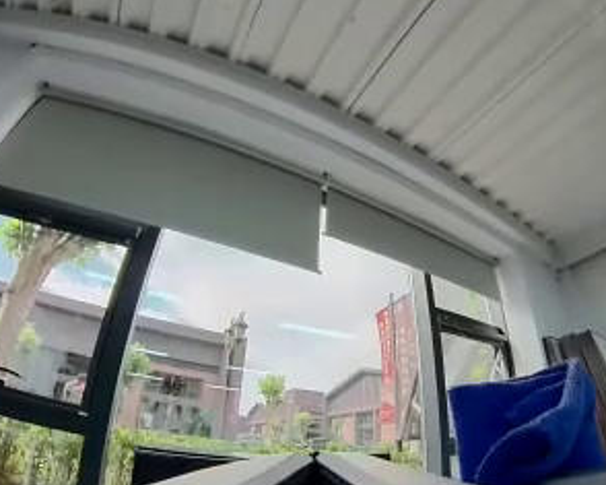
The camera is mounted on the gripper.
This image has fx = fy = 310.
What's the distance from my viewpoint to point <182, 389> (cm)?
About 112.5 centimetres from the camera.
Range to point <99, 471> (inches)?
31.4 inches, roughly.
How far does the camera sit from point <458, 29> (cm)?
That's 150.4 centimetres.
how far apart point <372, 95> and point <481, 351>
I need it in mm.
About 2060 millimetres, straight-line.
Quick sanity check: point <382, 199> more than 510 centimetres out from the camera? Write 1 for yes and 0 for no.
0
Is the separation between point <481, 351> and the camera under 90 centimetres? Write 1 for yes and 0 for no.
0
